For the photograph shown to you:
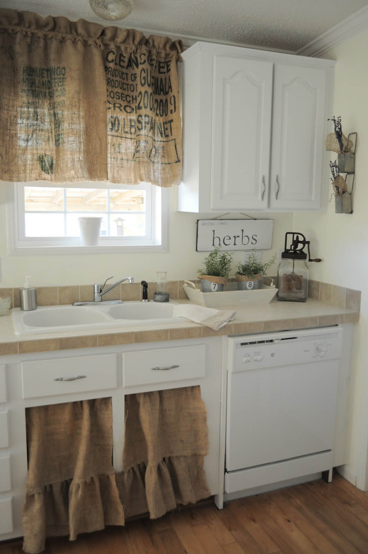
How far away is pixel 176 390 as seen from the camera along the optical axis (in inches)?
86.7

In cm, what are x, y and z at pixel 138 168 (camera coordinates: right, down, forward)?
(-25, -59, 253)

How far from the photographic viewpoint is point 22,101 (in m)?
2.27

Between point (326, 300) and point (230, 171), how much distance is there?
971 mm

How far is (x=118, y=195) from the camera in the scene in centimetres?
275

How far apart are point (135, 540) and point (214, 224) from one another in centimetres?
173

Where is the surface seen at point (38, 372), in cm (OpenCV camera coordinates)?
(-60, 39, 191)

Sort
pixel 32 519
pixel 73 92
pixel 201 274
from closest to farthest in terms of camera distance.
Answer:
pixel 32 519, pixel 73 92, pixel 201 274

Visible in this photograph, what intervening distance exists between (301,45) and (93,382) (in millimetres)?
2226

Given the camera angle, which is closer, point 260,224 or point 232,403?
point 232,403

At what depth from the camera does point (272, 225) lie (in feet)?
9.78

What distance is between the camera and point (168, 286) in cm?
276

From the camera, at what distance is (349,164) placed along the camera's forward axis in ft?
8.11

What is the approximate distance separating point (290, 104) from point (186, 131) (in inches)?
23.1

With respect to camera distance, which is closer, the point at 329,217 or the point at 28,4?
the point at 28,4

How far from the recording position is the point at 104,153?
243 centimetres

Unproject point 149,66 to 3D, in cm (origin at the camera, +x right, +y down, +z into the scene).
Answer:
(-19, -112, 247)

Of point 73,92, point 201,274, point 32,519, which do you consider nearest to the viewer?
point 32,519

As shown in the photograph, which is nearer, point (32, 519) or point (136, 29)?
point (32, 519)

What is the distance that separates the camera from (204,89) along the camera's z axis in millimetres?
2346

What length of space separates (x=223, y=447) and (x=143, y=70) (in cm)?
199

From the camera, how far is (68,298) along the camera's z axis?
2557 millimetres

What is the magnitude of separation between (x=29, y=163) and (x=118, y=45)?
30.5 inches
